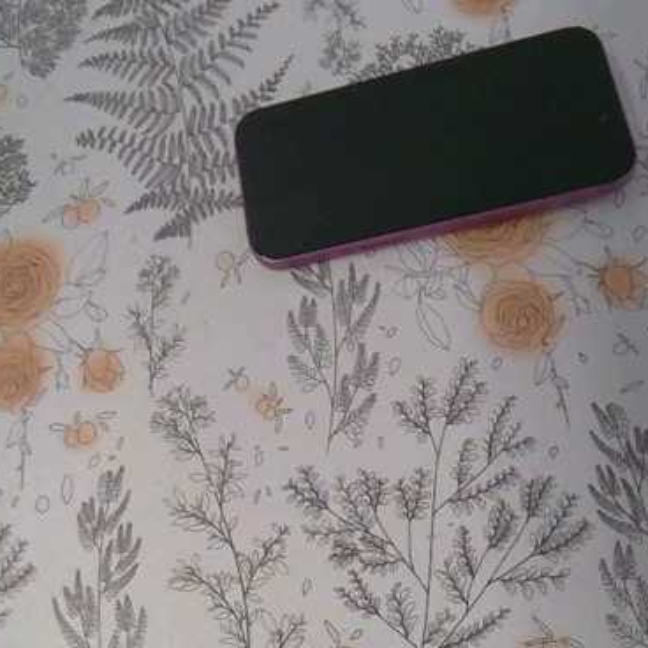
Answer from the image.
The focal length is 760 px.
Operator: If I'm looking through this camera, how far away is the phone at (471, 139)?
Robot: Approx. 28.7 cm.
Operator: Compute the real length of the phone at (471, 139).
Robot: Approx. 14.7 cm.
